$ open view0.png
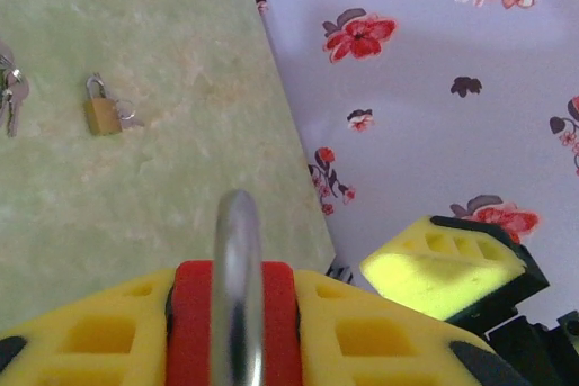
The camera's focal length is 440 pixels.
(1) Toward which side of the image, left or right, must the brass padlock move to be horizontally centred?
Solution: right
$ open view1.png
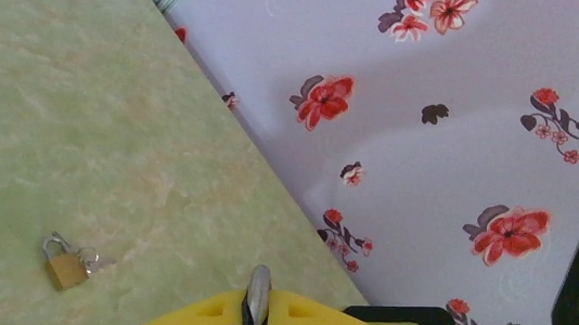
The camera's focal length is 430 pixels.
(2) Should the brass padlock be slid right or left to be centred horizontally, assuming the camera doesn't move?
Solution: right
